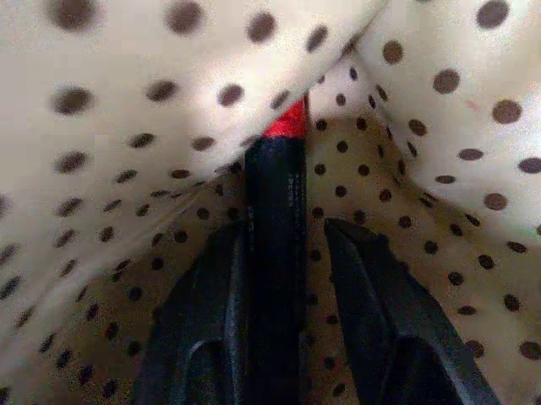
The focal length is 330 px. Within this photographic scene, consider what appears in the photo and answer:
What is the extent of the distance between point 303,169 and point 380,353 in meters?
0.050

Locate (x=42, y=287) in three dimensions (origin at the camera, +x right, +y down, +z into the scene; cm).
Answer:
(-5.1, 1.9, 7.5)

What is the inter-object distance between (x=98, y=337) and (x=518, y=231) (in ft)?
0.368

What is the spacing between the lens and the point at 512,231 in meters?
0.080

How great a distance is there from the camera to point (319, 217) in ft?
0.356

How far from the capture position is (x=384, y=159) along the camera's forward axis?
103 millimetres

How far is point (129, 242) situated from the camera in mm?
94

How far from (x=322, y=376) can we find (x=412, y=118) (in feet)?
0.268

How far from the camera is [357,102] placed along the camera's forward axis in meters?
0.099

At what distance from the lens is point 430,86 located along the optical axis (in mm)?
66

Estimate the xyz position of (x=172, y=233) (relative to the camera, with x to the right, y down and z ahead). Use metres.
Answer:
(-0.029, 0.010, 0.104)

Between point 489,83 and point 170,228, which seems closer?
point 489,83

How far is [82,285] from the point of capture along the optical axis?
0.087 m

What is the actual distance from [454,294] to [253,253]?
58mm

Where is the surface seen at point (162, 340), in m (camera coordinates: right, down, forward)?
(-0.019, 0.025, 0.060)

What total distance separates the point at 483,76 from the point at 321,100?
4.9 cm

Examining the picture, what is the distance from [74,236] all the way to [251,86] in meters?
0.050

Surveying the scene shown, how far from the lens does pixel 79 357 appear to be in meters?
0.089

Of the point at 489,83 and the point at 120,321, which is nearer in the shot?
the point at 489,83

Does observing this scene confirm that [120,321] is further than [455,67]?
Yes

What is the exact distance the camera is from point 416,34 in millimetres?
62
